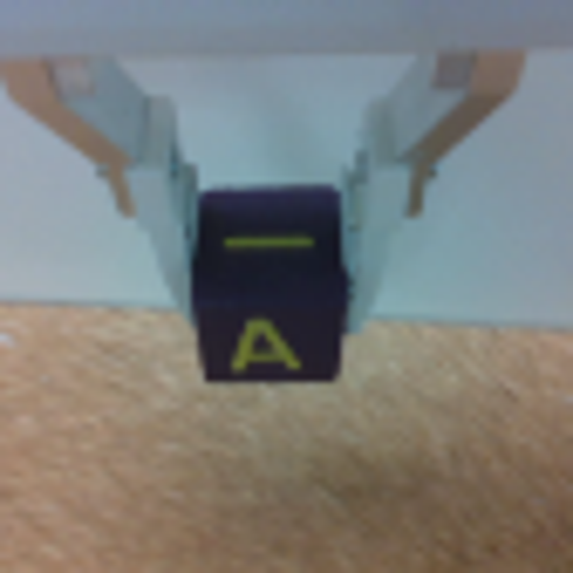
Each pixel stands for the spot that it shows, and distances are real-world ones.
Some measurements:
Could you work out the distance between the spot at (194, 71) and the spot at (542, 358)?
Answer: ~0.185m
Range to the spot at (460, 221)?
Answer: ~0.297m
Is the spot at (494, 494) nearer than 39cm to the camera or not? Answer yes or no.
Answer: yes
